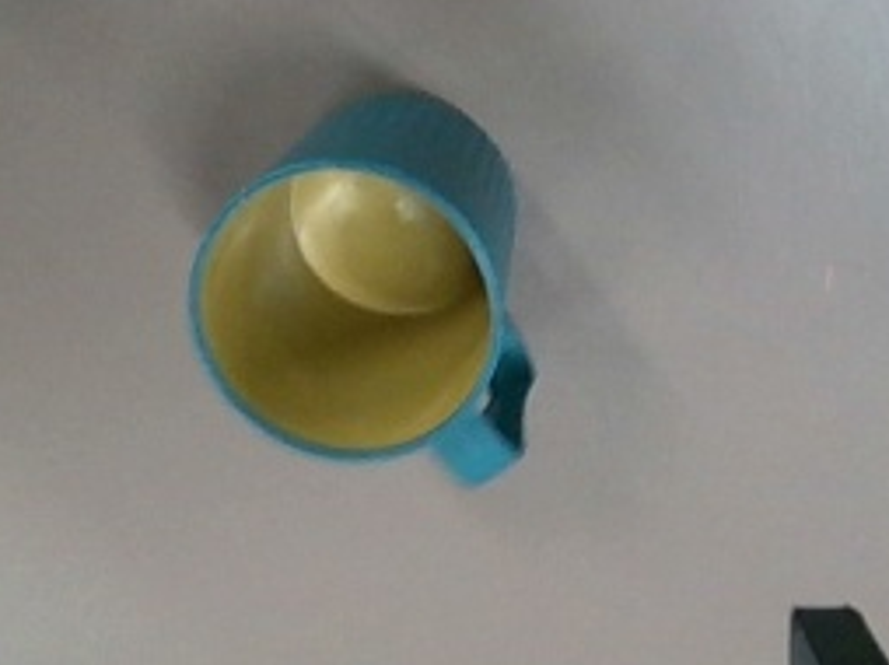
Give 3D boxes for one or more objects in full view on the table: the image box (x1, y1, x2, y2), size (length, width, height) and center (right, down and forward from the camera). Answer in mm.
blue mug: [189, 91, 536, 486]; [92, 88, 88]; [-21, -19, 396] mm

